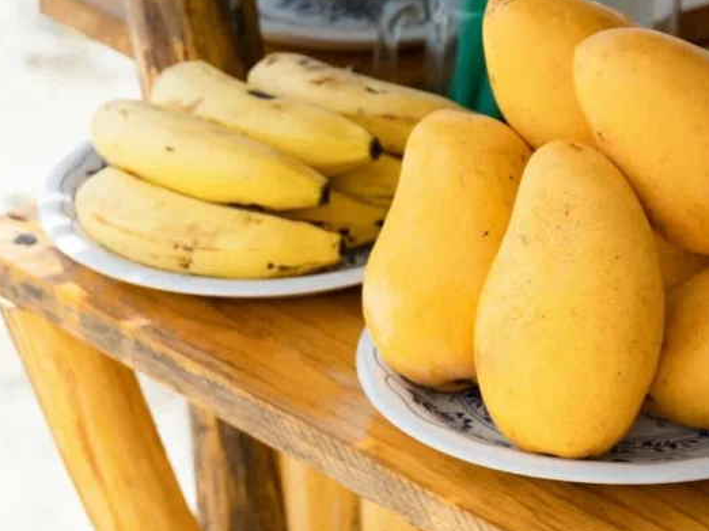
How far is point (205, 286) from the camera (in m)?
1.512
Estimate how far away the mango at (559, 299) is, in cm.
131.8
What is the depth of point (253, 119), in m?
1.532
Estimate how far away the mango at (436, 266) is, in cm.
136.7
